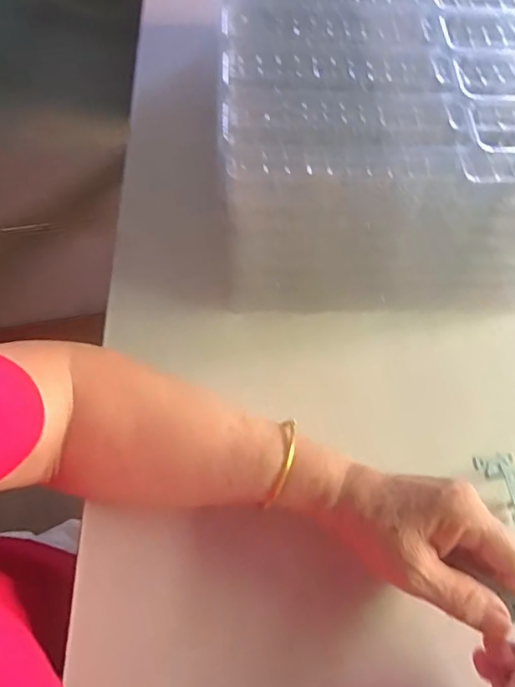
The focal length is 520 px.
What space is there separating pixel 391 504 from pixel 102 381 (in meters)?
0.21

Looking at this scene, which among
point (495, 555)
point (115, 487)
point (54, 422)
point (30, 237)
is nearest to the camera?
point (495, 555)

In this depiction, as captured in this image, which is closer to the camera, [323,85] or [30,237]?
[323,85]

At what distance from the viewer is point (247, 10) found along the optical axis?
0.44 meters

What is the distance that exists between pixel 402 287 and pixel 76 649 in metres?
0.36

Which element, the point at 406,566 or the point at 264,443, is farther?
the point at 264,443

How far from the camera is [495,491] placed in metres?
0.40

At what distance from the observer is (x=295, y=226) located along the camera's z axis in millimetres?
393

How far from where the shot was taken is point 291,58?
0.41m

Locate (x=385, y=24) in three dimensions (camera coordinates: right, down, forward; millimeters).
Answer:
(113, -278, 444)

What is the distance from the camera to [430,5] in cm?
41.0

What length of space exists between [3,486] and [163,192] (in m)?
0.31

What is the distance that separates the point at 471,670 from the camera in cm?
32.3

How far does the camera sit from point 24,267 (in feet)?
3.01

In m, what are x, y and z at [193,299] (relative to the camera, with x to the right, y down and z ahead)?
(-0.055, -0.042, 0.490)

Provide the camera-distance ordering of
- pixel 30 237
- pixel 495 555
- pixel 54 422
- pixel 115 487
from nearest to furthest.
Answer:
pixel 495 555
pixel 54 422
pixel 115 487
pixel 30 237

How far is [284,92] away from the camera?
39.7 cm

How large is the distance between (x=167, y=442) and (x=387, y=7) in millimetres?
412

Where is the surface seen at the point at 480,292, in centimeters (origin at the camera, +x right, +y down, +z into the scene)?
(20.7, -4.8, 46.2)

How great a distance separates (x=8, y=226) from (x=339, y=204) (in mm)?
696

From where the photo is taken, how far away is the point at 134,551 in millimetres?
397

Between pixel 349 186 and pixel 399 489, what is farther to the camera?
pixel 349 186

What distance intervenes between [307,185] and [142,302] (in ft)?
0.66
